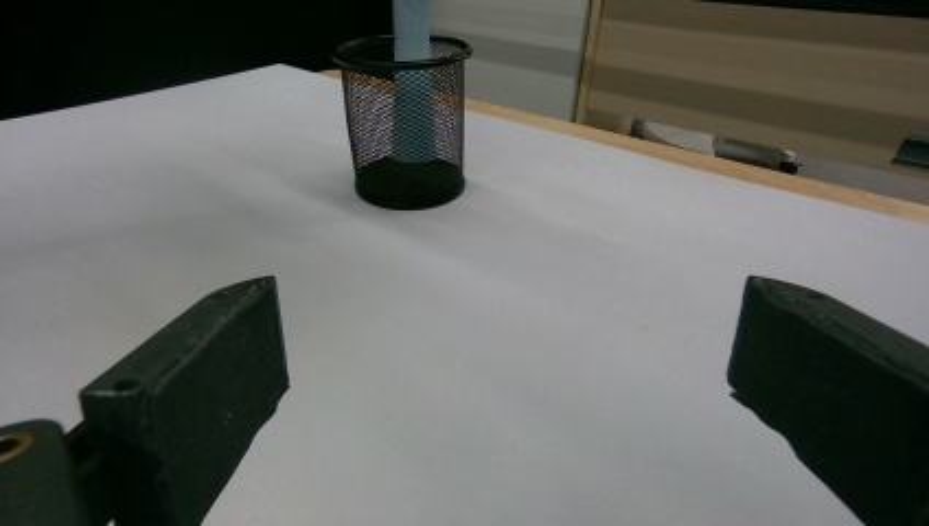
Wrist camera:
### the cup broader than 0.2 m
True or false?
false

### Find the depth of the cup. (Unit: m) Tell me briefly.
The distance between the lens and the cup is 0.299 m.

